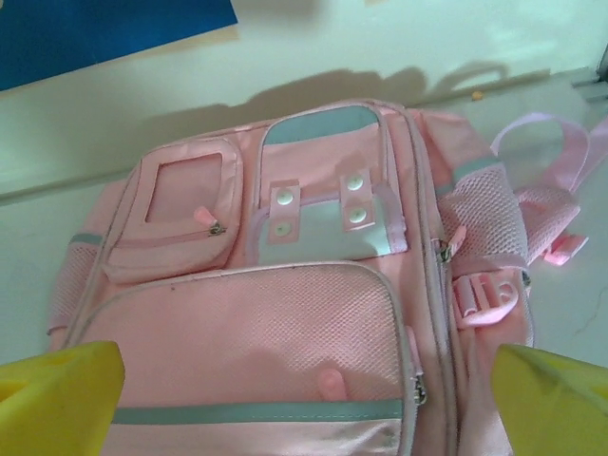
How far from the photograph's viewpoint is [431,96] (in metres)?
0.44

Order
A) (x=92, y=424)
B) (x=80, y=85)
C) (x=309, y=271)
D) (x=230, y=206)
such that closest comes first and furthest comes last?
(x=92, y=424) < (x=309, y=271) < (x=230, y=206) < (x=80, y=85)

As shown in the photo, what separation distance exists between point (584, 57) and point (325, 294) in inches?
16.57

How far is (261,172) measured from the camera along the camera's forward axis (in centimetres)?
32.7

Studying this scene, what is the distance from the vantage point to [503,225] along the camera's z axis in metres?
0.24

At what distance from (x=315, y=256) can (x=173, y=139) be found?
31.7cm

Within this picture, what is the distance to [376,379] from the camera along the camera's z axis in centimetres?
19.5

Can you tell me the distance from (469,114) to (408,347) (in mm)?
297

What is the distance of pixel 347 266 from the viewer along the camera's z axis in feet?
0.79

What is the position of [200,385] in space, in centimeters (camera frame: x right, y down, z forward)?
(-5.9, 9.1, 21.6)

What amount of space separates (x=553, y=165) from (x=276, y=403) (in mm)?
306

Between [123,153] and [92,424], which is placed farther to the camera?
[123,153]

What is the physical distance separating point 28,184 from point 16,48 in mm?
217

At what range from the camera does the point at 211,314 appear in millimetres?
241

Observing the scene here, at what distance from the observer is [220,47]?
399 millimetres

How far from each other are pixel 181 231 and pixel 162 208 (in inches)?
1.63

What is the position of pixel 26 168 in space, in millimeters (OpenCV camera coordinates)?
(-389, -84, 520)

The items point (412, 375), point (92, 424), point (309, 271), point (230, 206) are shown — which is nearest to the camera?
point (92, 424)

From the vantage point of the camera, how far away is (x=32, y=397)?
64mm

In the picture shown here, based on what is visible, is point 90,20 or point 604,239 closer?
point 604,239

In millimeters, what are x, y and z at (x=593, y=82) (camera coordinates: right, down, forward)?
(319, -160, 405)

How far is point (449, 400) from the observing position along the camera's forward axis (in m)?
0.20

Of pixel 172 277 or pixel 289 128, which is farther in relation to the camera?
pixel 289 128
